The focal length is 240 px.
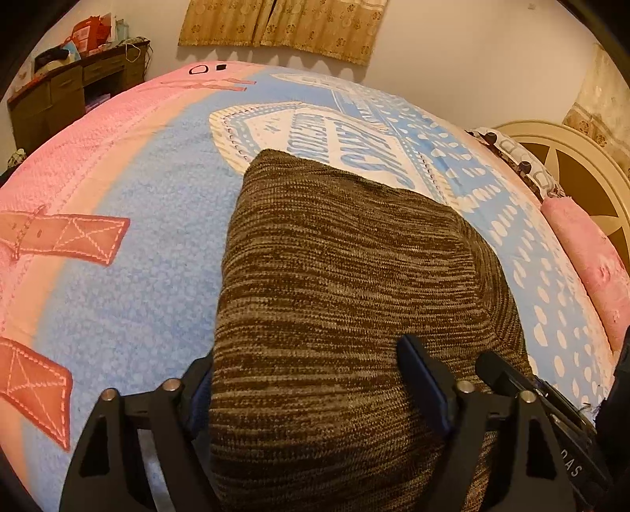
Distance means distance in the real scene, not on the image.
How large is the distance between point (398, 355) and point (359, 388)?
0.083 ft

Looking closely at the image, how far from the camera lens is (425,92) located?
1.478m

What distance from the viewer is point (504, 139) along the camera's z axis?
811 mm

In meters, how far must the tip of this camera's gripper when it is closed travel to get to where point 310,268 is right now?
0.049

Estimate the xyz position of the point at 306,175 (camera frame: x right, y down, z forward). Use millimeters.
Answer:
(-6, -58, 139)

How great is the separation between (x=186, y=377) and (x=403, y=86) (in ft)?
7.326

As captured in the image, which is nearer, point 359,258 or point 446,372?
point 446,372

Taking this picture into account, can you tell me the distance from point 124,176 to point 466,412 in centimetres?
27.1

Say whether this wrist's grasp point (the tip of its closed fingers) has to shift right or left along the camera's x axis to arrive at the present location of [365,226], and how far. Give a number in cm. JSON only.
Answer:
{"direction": "right", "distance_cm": 2.7}

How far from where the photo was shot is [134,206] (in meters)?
0.139

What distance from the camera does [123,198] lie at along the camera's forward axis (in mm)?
140

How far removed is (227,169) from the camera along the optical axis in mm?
189

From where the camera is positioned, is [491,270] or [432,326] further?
[491,270]

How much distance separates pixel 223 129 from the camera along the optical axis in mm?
235

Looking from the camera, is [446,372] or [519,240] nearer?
[446,372]

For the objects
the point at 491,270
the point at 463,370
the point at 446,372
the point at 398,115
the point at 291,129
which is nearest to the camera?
the point at 446,372

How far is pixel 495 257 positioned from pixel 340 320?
15.6 cm

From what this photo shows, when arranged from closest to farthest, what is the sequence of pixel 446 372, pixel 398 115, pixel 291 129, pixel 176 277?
1. pixel 446 372
2. pixel 176 277
3. pixel 291 129
4. pixel 398 115

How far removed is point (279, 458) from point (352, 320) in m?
0.057

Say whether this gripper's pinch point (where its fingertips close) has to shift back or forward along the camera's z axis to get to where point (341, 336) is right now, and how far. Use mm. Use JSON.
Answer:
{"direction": "back", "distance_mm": 45}

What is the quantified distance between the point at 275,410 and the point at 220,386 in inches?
0.75

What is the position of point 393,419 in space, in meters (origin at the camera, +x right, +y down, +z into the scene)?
(0.029, 0.056, 0.076)

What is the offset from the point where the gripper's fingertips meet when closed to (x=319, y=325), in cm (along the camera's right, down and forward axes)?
(0.1, -1.5, -4.6)

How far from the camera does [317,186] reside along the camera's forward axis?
132 mm

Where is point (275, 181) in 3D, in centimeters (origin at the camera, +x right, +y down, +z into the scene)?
(-2.4, -5.1, 13.0)

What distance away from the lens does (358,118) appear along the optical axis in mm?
398

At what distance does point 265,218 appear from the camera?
0.350 feet
